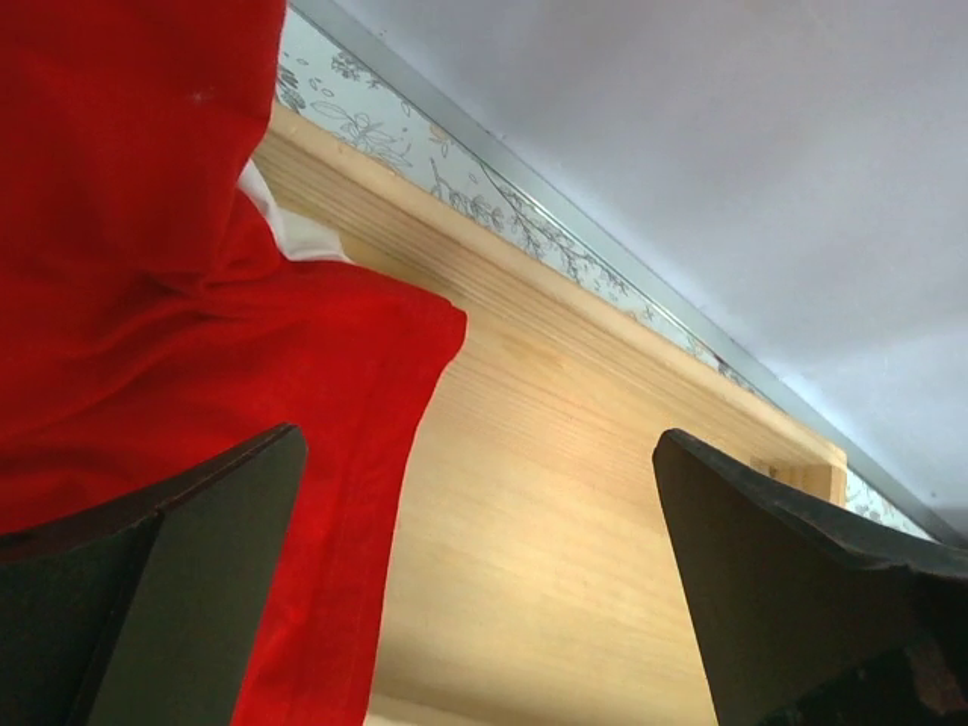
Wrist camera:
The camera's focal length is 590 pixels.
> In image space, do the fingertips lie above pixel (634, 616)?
Yes.
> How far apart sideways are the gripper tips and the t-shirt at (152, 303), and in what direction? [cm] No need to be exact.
About 13 centimeters to the left.
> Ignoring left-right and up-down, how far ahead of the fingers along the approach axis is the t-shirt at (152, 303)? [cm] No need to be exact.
About 8 centimeters along the axis.
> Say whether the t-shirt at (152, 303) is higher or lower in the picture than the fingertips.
In the picture, the t-shirt at (152, 303) appears higher than the fingertips.
